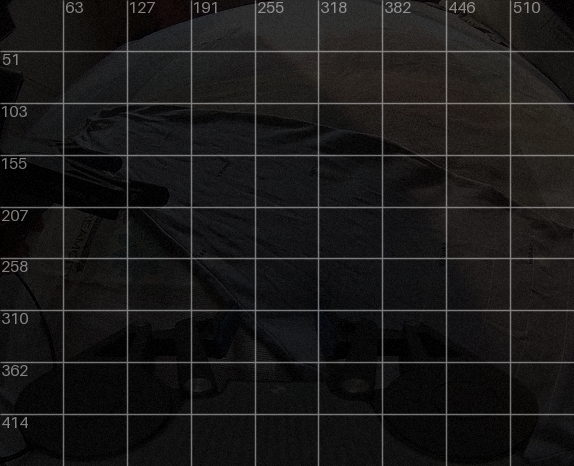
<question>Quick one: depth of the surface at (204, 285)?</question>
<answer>Roughly 183 millimeters from the viewpoint.</answer>
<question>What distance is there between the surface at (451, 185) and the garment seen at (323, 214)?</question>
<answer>113 millimeters or so.</answer>
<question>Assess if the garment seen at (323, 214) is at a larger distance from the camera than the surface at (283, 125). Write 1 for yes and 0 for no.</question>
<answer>0</answer>
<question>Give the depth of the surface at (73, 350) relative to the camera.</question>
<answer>Roughly 173 millimeters.</answer>
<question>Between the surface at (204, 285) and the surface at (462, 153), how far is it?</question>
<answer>About 251 millimeters.</answer>
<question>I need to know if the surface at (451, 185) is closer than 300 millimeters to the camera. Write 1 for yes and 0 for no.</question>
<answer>1</answer>
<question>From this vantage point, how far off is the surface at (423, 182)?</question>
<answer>Approximately 185 millimeters.</answer>
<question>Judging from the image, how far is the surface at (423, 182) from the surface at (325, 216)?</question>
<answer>Looks like 86 millimeters.</answer>
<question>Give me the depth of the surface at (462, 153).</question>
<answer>The camera is 195 millimeters from the surface at (462, 153).</answer>
